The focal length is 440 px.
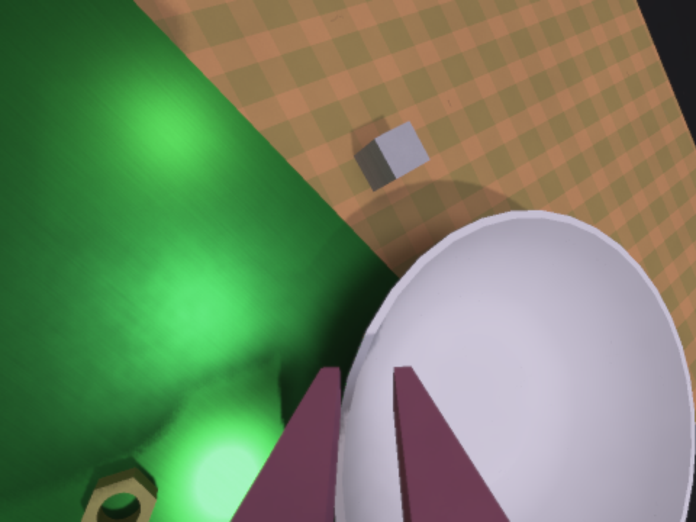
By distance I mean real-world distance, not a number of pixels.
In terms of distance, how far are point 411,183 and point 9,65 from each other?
0.517ft

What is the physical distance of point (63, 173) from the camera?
6.30 inches

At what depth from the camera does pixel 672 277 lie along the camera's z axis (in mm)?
275

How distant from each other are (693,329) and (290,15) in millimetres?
311

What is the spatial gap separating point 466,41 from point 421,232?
0.359 feet

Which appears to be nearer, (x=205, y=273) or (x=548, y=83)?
(x=205, y=273)

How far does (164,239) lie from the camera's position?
0.555ft

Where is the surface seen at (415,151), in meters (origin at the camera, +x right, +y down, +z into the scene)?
(0.029, -0.047, 0.185)

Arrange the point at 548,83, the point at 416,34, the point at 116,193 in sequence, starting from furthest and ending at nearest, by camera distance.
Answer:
the point at 548,83
the point at 416,34
the point at 116,193

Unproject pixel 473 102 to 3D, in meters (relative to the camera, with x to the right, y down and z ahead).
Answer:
(0.067, -0.084, 0.229)

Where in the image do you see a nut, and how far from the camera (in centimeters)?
(122, 483), 14.9 centimeters

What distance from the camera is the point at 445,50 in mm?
225

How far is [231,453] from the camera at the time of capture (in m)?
0.171

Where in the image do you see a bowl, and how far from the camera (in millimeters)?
(529,377), 219 millimeters

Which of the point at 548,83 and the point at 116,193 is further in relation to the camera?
the point at 548,83

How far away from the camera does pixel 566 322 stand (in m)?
0.213

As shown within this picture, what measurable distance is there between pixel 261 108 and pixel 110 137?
58 millimetres

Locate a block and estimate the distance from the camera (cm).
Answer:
[390, 155], 18.1 cm

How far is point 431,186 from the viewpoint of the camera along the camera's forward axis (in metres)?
0.215

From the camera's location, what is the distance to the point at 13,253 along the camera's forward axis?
153 millimetres
